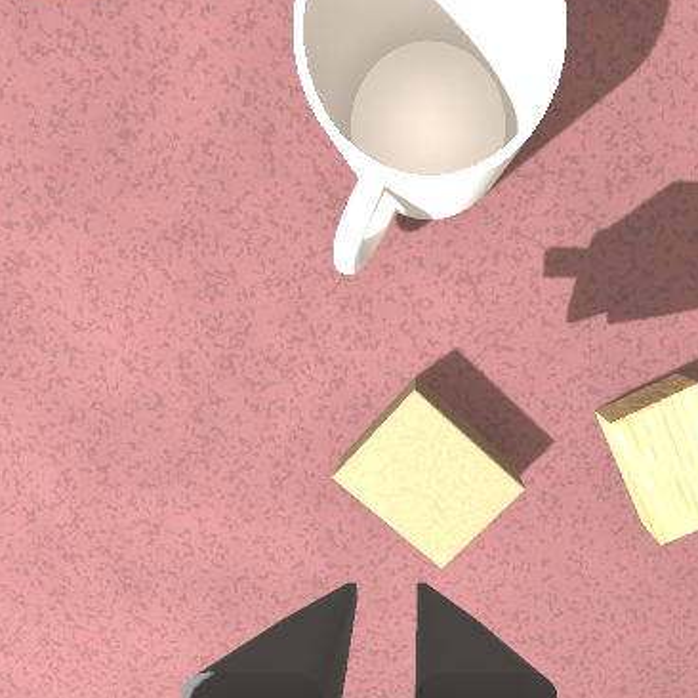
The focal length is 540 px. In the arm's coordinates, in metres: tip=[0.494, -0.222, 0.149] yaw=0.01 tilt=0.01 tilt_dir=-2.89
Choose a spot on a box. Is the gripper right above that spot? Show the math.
Box: at (428, 473)
Spot straight below the gripper: (403, 458)
Gap right in the image ≈ 0.014 m
Gap up in the image ≈ -0.008 m
Image right, in the arm's axes = (cos(yaw), sin(yaw)) = (cos(0.01), sin(0.01)) = (1.000, 0.010)
Image up, in the arm's axes = (-sin(yaw), cos(yaw)) = (-0.010, 1.000)
Move = gap right × image right + gap up × image up = 0.014 × (1.000, 0.010) + (-0.008) × (-0.010, 1.000) = (0.014, -0.008) m
Target = tip + move = (0.494, -0.222) + (0.014, -0.008) = (0.508, -0.230) m
Distance to move = √(0.014² + (-0.008)²) = 0.016 m
Lined up (within 0.02 m)? 0.016 < 0.02, so yes
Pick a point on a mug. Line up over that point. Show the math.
Mug: at (426, 50)
Spot straight below the gripper: (403, 458)
Gap right in the image ≈ 0.011 m
Gap up in the image ≈ 0.198 m
Image right, in the arm's axes = (cos(yaw), sin(yaw)) = (cos(0.01), sin(0.01)) = (1.000, 0.010)
Image up, in the arm's axes = (-sin(yaw), cos(yaw)) = (-0.010, 1.000)
Move = gap right × image right + gap up × image up = 0.011 × (1.000, 0.010) + 0.198 × (-0.010, 1.000) = (0.009, 0.198) m
Target = tip + move = (0.494, -0.222) + (0.009, 0.198) = (0.503, -0.024) m
Distance to move = √(0.009² + 0.198²) = 0.198 m
Lined up already (within 0.02 m)? 0.198 ≥ 0.02, so no
